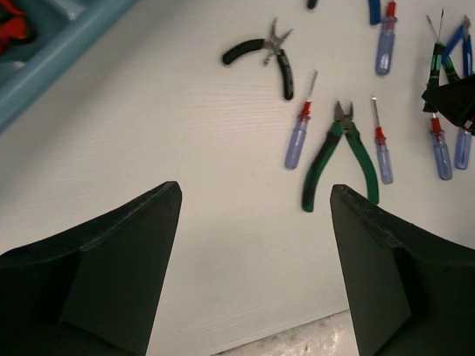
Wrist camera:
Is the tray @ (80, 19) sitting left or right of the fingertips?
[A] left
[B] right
[A]
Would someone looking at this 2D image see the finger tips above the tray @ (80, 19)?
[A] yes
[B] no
[B]
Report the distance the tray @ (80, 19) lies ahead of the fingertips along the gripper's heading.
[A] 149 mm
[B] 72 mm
[A]
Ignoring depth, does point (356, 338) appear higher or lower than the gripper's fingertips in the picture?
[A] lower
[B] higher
[A]
